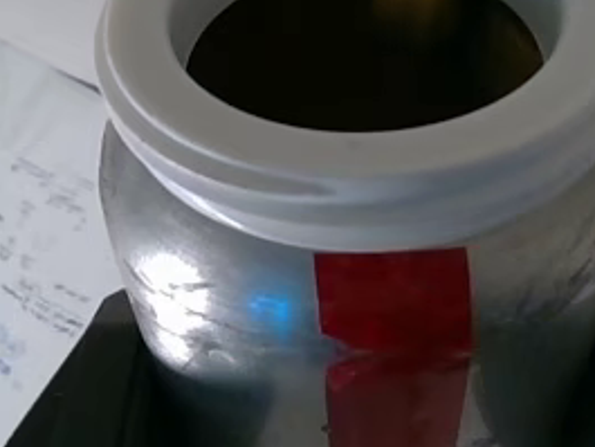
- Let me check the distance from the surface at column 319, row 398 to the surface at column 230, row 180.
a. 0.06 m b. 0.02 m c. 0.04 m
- b
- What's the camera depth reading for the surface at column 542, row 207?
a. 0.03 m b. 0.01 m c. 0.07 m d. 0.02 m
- c
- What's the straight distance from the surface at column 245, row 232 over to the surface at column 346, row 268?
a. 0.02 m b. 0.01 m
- b
